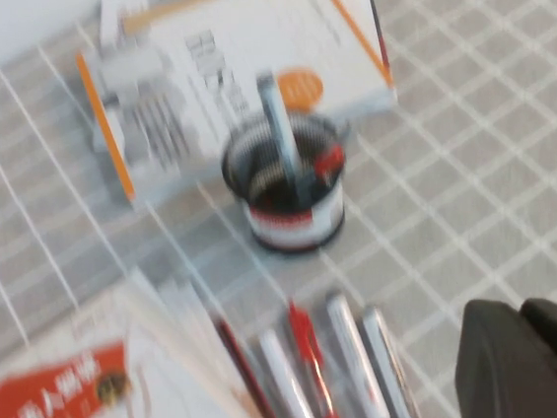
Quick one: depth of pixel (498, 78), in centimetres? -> 54.0
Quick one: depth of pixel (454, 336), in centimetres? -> 44.2
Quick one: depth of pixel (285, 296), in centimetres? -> 47.5
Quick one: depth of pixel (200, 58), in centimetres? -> 57.7
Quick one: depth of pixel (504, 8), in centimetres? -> 57.6
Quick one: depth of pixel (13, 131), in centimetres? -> 59.3
